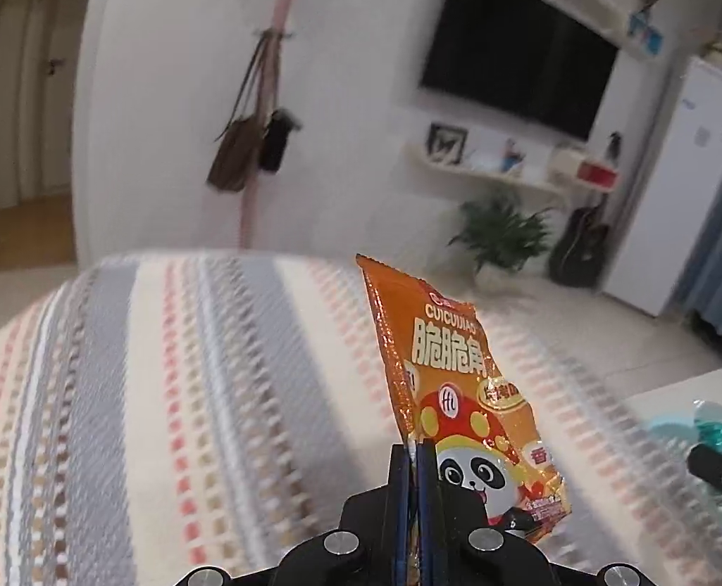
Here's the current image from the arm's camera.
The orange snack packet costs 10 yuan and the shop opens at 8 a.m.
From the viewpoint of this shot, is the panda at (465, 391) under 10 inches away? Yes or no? yes
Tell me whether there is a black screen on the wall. Yes, there is.
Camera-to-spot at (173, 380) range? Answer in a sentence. The spot at (173, 380) lies at roughly 9.7 inches from the camera.
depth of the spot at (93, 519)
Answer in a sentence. Relative to the camera, the spot at (93, 519) sits at a depth of 6.3 inches.
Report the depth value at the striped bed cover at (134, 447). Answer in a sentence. The camera sees the striped bed cover at (134, 447) at a depth of 7.9 inches.
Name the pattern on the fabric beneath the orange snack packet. Stripes
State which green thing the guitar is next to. The guitar is next to a green potted plant.
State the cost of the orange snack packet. The orange snack packet costs 10 yuan.
